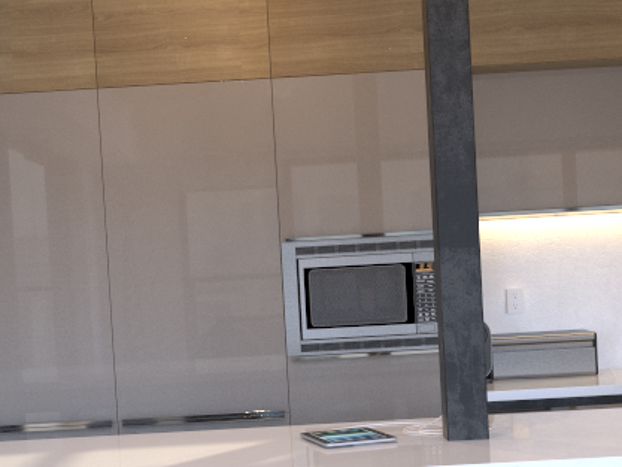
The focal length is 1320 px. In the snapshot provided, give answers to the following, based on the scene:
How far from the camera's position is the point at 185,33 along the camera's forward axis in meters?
4.59

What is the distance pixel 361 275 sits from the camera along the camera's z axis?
4596mm

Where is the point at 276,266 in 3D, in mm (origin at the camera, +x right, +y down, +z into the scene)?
(-120, 115, 4587)

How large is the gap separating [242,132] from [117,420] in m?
1.09

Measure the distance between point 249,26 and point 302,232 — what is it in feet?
2.39

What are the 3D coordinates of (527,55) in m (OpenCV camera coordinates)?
(0.74, -0.61, 4.63)

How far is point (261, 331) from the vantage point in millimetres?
4582

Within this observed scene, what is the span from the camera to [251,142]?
4.59 meters

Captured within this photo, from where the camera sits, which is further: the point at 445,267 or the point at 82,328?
the point at 82,328

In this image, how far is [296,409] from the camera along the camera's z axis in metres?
4.58

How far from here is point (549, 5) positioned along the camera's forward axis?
15.2 ft

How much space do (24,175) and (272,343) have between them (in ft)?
3.41

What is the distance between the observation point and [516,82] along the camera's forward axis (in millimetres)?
4825

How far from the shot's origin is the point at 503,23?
4626 mm

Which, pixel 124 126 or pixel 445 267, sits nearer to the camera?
pixel 445 267

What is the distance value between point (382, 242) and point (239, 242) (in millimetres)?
498

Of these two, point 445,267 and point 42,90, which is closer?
point 445,267

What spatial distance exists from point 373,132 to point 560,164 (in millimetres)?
721

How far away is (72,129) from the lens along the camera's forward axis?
4.58 m

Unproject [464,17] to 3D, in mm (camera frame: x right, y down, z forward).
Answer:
(364, -511, 3205)

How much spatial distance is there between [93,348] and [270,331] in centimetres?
62
